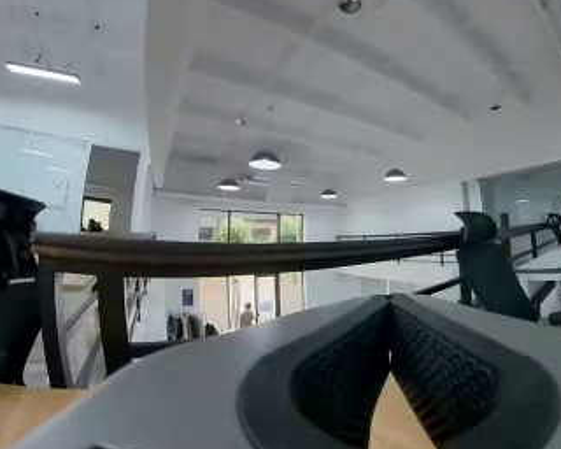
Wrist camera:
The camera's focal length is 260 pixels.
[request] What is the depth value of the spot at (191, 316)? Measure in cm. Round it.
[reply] About 895 cm.
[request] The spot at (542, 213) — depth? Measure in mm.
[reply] Approximately 3888 mm.
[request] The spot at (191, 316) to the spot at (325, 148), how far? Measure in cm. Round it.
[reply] Just about 670 cm.
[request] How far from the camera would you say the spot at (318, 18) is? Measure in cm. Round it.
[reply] Roughly 286 cm from the viewpoint.
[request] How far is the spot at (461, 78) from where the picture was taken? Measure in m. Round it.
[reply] It's 3.40 m away.
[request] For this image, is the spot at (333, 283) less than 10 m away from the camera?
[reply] Yes.
